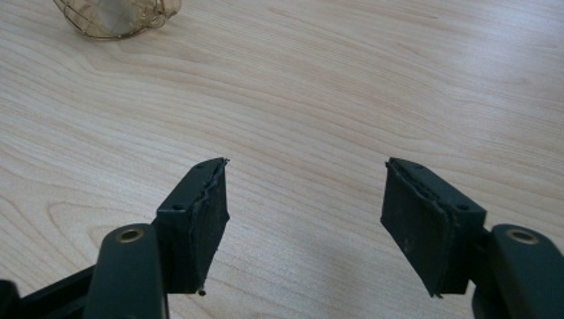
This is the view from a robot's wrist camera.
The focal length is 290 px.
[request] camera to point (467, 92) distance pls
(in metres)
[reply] 0.205 m
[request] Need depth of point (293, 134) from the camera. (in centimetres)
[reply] 17.7 cm
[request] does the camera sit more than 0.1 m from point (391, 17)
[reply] yep
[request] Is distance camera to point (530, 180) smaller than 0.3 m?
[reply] yep
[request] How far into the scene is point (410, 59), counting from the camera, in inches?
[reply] 8.9 in
